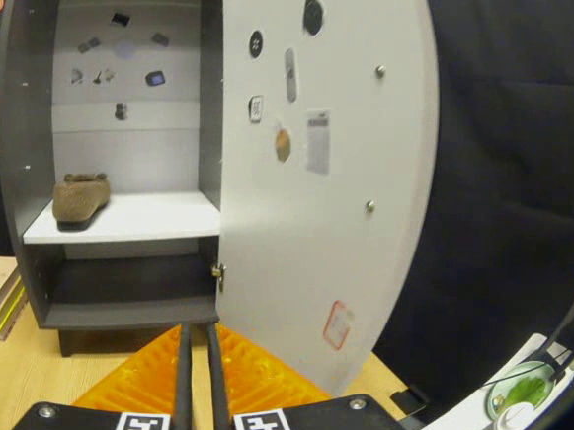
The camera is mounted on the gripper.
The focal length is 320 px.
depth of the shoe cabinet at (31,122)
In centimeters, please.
From the viewpoint of this photo, the shoe cabinet at (31,122) is 43.2 centimetres away.
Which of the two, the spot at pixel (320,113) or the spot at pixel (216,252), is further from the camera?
Looking at the spot at pixel (320,113) and the spot at pixel (216,252), the one further back is the spot at pixel (216,252).
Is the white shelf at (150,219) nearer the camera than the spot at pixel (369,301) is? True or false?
false
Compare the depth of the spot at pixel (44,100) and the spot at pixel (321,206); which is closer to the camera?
Between the spot at pixel (44,100) and the spot at pixel (321,206), the one closer to the camera is the spot at pixel (321,206).
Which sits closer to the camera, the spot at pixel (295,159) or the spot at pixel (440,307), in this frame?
Comparing the spot at pixel (295,159) and the spot at pixel (440,307), the smaller distance from the camera belongs to the spot at pixel (295,159).
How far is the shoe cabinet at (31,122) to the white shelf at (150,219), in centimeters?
The 3D distance between the shoe cabinet at (31,122) and the white shelf at (150,219) comes to 31.8 centimetres.
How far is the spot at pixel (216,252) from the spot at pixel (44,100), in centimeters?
Measured point to point, the spot at pixel (216,252) and the spot at pixel (44,100) are 53.1 centimetres apart.
